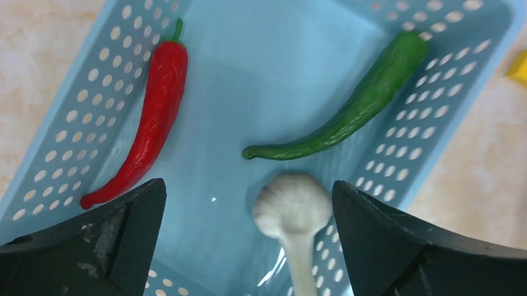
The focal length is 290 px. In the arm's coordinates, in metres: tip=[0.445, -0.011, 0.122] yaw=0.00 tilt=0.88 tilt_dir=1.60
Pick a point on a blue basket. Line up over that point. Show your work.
Blue basket: pixel (266, 93)
Where the gripper would land: (250, 174)
Error right in the picture ≈ 0.013 m
Error up in the picture ≈ 0.069 m
Picture right, in the arm's axes = (cos(yaw), sin(yaw)) = (cos(0.00), sin(0.00)) = (1.000, 0.000)
Picture up, in the arm's axes = (-sin(yaw), cos(yaw)) = (0.000, 1.000)
Move = error right × picture right + error up × picture up = 0.013 × (1.000, 0.000) + 0.069 × (0.000, 1.000) = (0.013, 0.069) m
Goal = tip + move = (0.445, -0.011) + (0.013, 0.069) = (0.458, 0.058) m
Distance to move = √(0.013² + 0.069²) = 0.070 m
Lined up already (within 0.02 m)? 0.070 ≥ 0.02, so no
